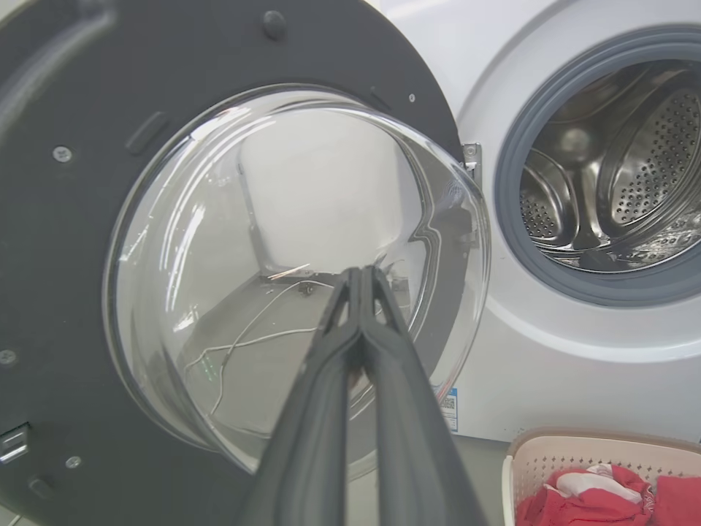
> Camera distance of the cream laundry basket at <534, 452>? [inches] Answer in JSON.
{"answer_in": 20.0}
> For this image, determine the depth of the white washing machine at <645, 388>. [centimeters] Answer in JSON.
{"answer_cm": 48.8}
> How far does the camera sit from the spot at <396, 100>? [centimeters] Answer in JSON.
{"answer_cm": 31.6}
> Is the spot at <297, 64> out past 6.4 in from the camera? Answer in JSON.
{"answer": true}
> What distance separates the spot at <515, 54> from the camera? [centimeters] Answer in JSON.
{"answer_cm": 39.0}
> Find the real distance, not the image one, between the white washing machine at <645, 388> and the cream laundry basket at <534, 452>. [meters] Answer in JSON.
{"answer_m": 0.189}
